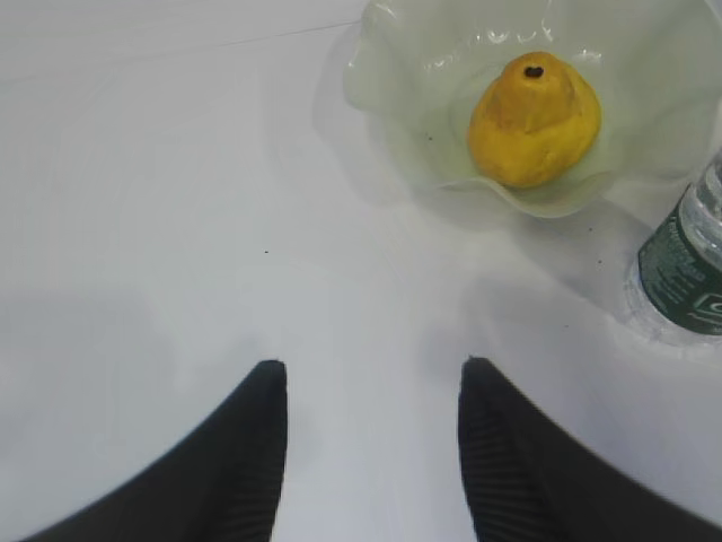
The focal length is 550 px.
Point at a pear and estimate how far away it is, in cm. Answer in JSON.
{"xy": [535, 120], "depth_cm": 29.1}
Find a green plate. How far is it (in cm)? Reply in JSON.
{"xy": [394, 78], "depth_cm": 36.4}
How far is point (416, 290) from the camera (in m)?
0.322
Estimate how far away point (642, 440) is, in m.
0.272
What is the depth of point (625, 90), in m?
0.366
